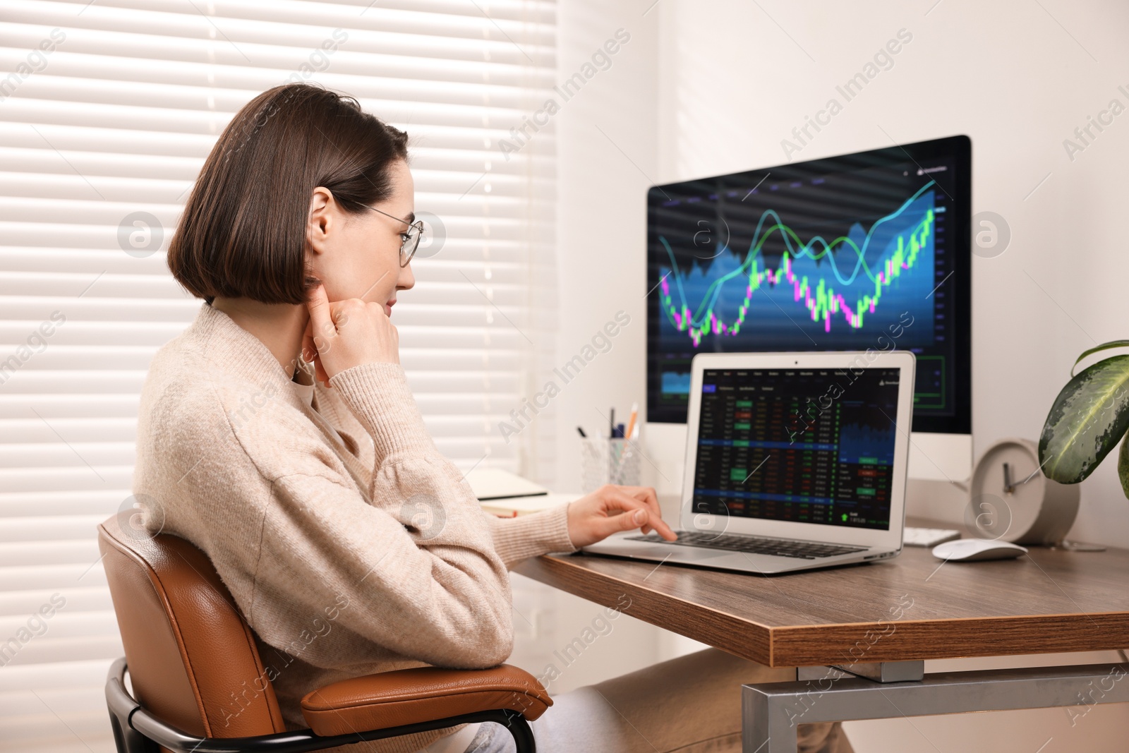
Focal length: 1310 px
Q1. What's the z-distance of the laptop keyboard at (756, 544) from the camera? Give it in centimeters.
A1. 168.7

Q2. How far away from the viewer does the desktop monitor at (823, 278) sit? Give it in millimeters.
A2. 1977

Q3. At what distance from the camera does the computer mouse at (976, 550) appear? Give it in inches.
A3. 62.4

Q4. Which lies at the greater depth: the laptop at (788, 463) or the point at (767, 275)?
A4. point at (767, 275)

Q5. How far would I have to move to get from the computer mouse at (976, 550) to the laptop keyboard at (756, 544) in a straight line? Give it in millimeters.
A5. 272

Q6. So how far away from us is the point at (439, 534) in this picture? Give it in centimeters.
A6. 138.5

